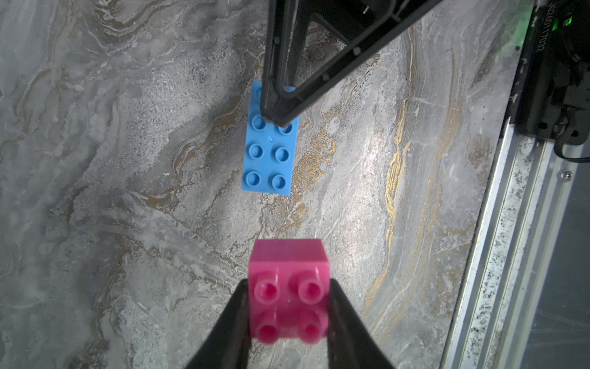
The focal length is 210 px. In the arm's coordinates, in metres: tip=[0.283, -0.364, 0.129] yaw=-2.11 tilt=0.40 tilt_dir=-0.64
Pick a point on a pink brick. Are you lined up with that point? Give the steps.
Pink brick: pixel (289, 281)
Going straight down, the gripper lands at: (290, 291)
Offset right in the picture ≈ -0.001 m
Offset up in the picture ≈ 0.012 m
Picture right, in the arm's axes = (cos(yaw), sin(yaw)) = (cos(-2.11), sin(-2.11)) = (-0.513, -0.858)
Picture up, in the arm's axes = (-sin(yaw), cos(yaw)) = (0.858, -0.513)
Move = offset right × picture right + offset up × picture up = -0.001 × (-0.513, -0.858) + 0.012 × (0.858, -0.513) = (0.011, -0.005) m
Target = tip + move = (0.283, -0.364) + (0.011, -0.005) = (0.294, -0.369) m
Length of the move = √(0.011² + (-0.005)²) = 0.012 m
Lined up (within 0.02 m)? 0.012 < 0.02, so yes
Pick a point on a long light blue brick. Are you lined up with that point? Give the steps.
Long light blue brick: pixel (270, 156)
Going straight down, the gripper lands at: (290, 291)
Offset right in the picture ≈ -0.012 m
Offset up in the picture ≈ 0.058 m
Picture right, in the arm's axes = (cos(yaw), sin(yaw)) = (cos(-2.11), sin(-2.11)) = (-0.513, -0.858)
Picture up, in the arm's axes = (-sin(yaw), cos(yaw)) = (0.858, -0.513)
Move = offset right × picture right + offset up × picture up = -0.012 × (-0.513, -0.858) + 0.058 × (0.858, -0.513) = (0.056, -0.019) m
Target = tip + move = (0.283, -0.364) + (0.056, -0.019) = (0.339, -0.383) m
Length of the move = √(0.056² + (-0.019)²) = 0.059 m
Lined up (within 0.02 m)? 0.059 ≥ 0.02, so no
